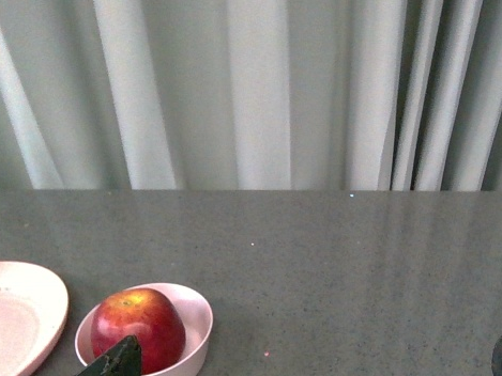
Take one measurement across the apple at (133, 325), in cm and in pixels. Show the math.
Actual size: about 8.3 cm
Edges: (94, 311), (184, 345)
Apparent size = sqrt((184 - 94)^2 + (345 - 311)^2) = 96 px
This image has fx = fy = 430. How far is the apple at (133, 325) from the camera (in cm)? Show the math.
Distance from the camera = focal length * actual size / apparent size = 430 * 8.3 / 96 = 37.2 cm
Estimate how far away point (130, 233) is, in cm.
61.1
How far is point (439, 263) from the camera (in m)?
0.540
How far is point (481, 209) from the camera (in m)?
0.667
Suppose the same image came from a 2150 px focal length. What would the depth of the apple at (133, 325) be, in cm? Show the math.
Distance from the camera = focal length * actual size / apparent size = 2150 * 8.3 / 96 = 185.9 cm
